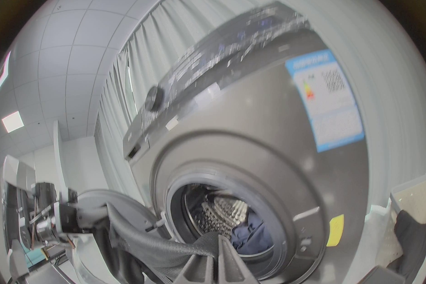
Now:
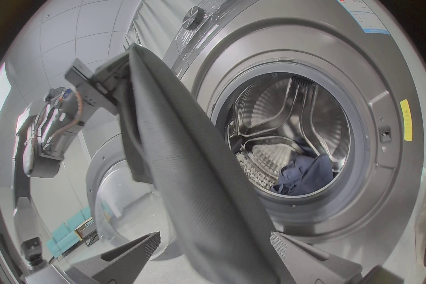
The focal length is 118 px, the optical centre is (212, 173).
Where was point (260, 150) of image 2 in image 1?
[220, 202]
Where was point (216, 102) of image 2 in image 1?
[170, 187]
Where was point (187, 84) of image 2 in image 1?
[148, 161]
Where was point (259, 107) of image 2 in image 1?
hidden
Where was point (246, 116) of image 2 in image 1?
hidden
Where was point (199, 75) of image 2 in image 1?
[157, 160]
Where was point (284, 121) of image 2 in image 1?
hidden
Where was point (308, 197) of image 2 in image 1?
[247, 258]
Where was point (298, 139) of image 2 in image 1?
hidden
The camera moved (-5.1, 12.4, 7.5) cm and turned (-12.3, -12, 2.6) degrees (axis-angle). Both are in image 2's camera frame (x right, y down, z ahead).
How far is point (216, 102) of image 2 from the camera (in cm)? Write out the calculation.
In image 1: (170, 187)
Lens distortion: too large to triangulate
Depth by eye: about 22.5 cm
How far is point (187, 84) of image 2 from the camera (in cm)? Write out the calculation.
In image 1: (148, 161)
Lens distortion: too large to triangulate
Depth by eye: about 24.0 cm
